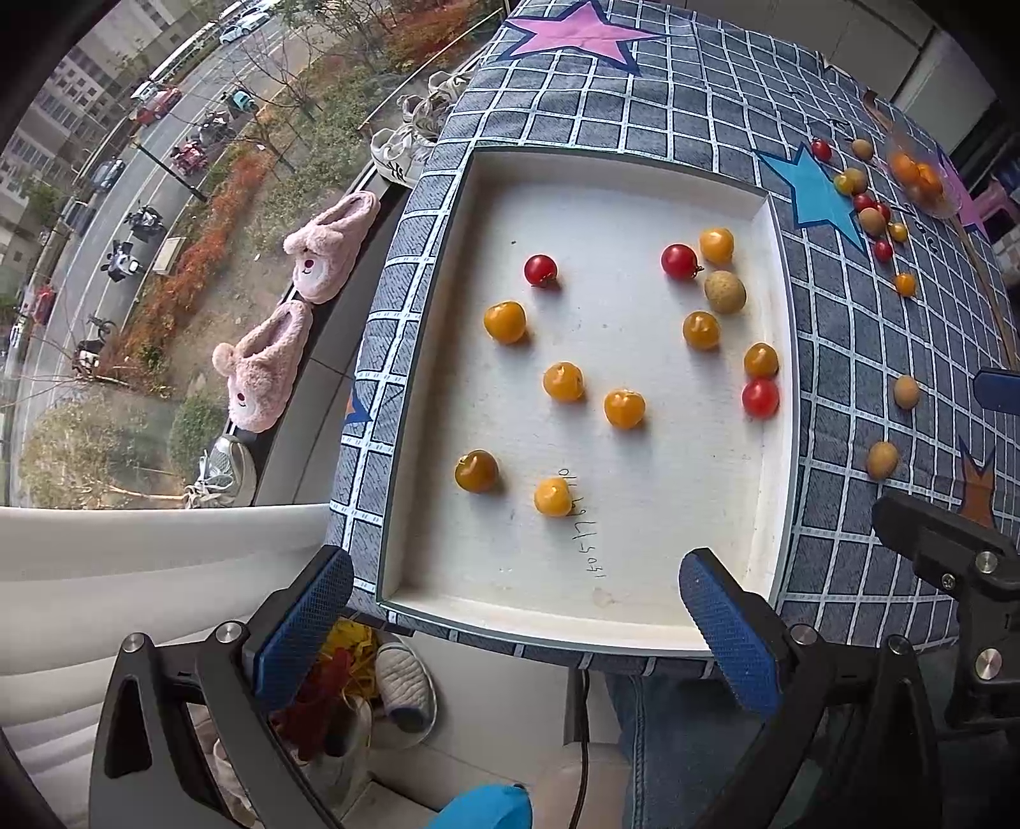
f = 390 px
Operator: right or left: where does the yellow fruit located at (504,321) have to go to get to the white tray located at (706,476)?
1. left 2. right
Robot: 2. right
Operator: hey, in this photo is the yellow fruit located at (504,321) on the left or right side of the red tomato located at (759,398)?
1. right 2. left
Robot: 2. left
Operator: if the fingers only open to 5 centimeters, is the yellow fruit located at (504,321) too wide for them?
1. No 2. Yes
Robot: 1. No
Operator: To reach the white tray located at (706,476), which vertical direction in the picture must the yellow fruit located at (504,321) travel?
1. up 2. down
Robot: 2. down
